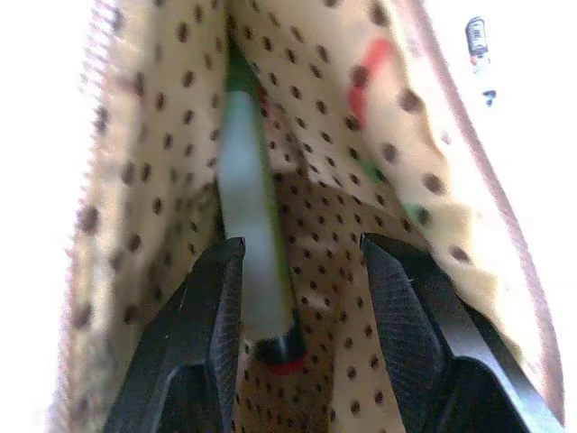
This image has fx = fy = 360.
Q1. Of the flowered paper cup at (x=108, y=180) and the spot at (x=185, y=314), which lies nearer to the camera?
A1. no flowered paper cup visible

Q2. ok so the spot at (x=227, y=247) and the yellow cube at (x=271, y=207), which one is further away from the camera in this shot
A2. yellow cube not found

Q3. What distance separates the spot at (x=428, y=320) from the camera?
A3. approximately 6.2 centimetres

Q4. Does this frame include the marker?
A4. yes

